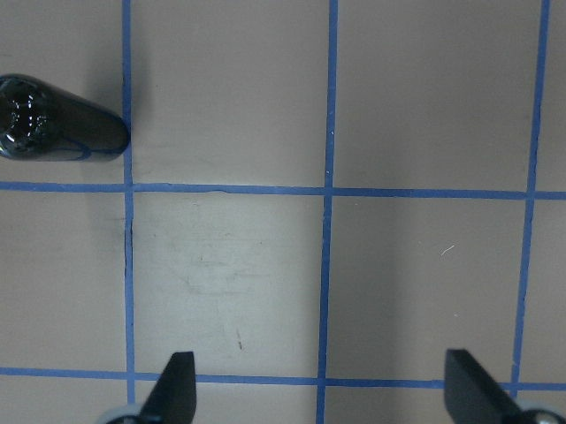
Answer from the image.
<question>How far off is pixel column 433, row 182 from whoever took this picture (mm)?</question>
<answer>486</answer>
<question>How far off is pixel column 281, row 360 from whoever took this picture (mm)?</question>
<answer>510</answer>
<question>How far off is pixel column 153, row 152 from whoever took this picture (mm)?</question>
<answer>489</answer>
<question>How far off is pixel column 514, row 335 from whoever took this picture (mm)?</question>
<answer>502</answer>
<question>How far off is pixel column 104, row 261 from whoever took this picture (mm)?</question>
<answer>502</answer>
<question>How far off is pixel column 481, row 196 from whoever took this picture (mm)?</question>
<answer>487</answer>
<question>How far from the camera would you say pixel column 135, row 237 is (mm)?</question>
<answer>499</answer>
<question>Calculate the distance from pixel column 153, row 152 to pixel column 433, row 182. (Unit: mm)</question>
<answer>336</answer>
